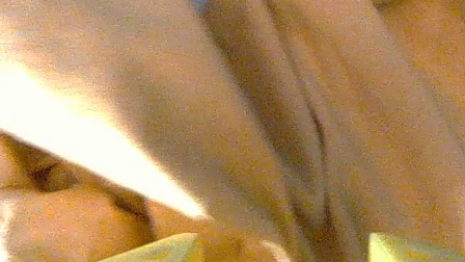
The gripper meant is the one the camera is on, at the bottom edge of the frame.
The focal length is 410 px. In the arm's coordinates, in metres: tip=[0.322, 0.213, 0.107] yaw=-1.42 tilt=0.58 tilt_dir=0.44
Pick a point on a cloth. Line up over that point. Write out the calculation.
Cloth: at (388, 68)
Going straight down, the gripper lands at: (300, 230)
Gap right in the picture: about 0.026 m
Gap up in the picture: about 0.047 m
Picture right, in the arm's axes = (cos(yaw), sin(yaw)) = (cos(-1.42), sin(-1.42)) = (0.150, -0.989)
Picture up, in the arm's axes = (-sin(yaw), cos(yaw)) = (0.989, 0.150)
Move = gap right * picture right + gap up * picture up = 0.026 * (0.150, -0.989) + 0.047 * (0.989, 0.150) = (0.050, -0.019) m
New position = tip + move = (0.322, 0.213) + (0.050, -0.019) = (0.372, 0.194) m
Distance to move = sqrt(0.050^2 + (-0.019)^2) = 0.053 m
Lined up before the move (within 0.02 m)? 0.053 >= 0.02, so no
